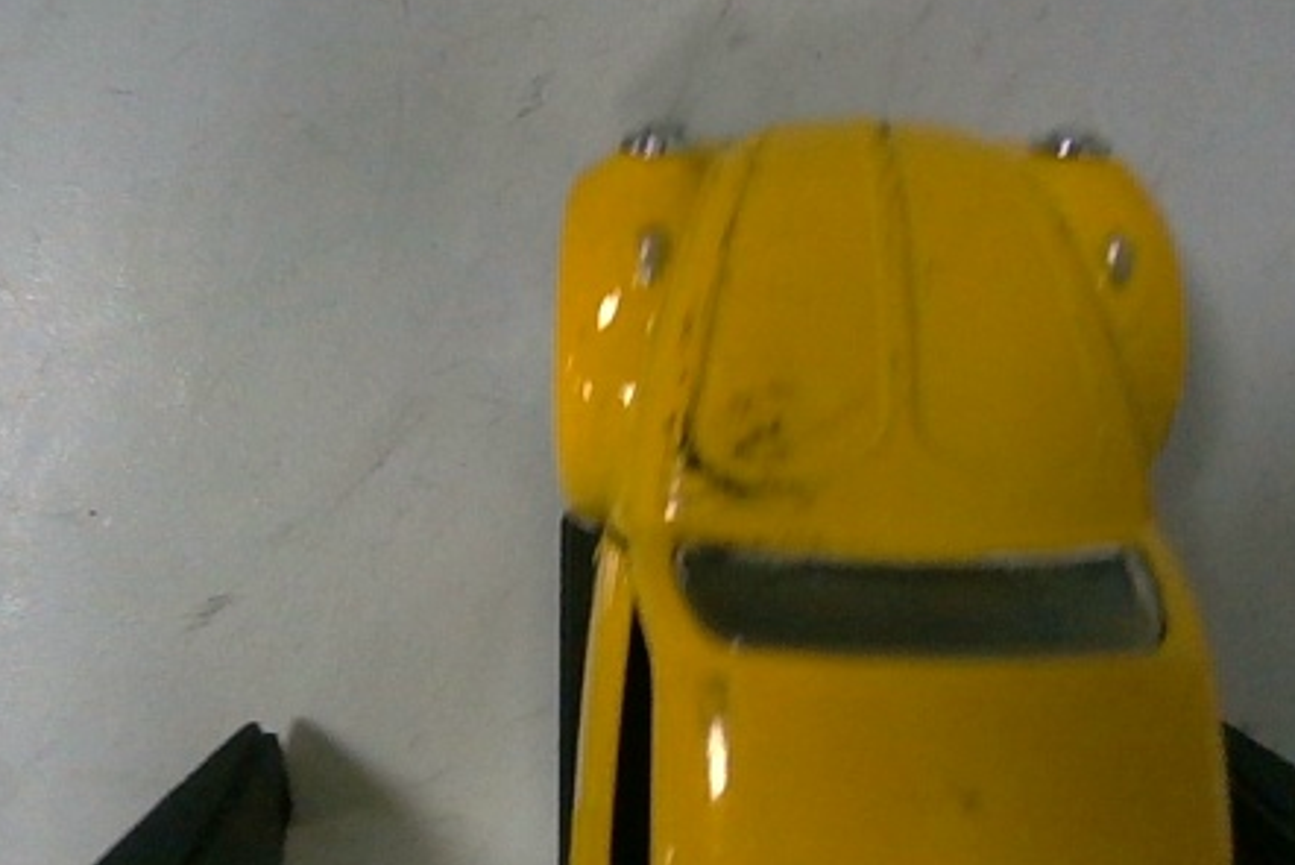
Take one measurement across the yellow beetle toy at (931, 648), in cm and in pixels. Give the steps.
Physical size: about 4.8 cm
Edge pixels: (562, 651), (1204, 646)
Size in pixels = sqrt((1204 - 562)^2 + (651 - 646)^2) = 642 px
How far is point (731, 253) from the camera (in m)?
0.076
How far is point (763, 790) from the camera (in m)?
0.067
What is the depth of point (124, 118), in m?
0.100
